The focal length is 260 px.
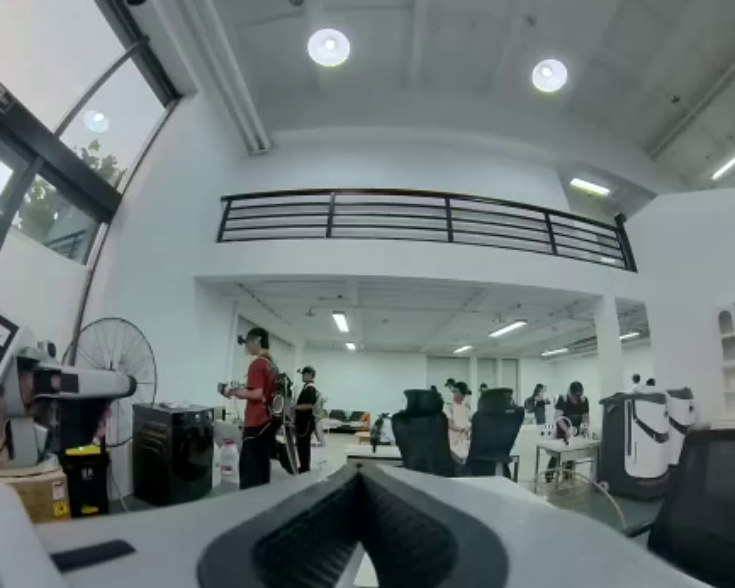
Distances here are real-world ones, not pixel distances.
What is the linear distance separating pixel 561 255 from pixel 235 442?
16.841 feet

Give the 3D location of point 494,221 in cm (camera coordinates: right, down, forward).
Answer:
(174.4, -103.4, 335.3)

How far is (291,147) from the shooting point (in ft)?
13.441

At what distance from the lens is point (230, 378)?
3.875 meters

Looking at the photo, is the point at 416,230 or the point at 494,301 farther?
the point at 494,301

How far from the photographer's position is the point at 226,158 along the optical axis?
3.650 metres

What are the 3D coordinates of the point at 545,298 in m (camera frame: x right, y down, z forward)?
(2.913, -0.016, 3.738)

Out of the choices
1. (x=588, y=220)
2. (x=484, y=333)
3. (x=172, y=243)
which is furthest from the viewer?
(x=484, y=333)

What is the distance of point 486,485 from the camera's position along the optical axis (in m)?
0.855

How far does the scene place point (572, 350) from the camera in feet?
17.032

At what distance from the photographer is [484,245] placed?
3.113m

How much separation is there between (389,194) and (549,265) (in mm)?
2274

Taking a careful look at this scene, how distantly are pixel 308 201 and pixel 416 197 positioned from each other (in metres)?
1.499

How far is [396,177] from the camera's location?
375.1 cm

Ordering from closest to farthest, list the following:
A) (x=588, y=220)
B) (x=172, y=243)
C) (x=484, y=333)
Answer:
1. (x=172, y=243)
2. (x=588, y=220)
3. (x=484, y=333)

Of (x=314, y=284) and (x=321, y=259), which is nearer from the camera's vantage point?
(x=321, y=259)

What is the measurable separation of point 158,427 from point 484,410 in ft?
8.463

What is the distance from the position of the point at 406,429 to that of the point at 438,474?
0.385 m

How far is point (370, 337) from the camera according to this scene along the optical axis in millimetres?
5917

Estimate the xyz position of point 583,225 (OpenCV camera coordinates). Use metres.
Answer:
(3.393, -1.214, 3.400)

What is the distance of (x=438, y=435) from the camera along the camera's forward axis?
1513 mm

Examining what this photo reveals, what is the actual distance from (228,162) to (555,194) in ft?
17.451

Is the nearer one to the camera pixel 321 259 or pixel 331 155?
pixel 321 259
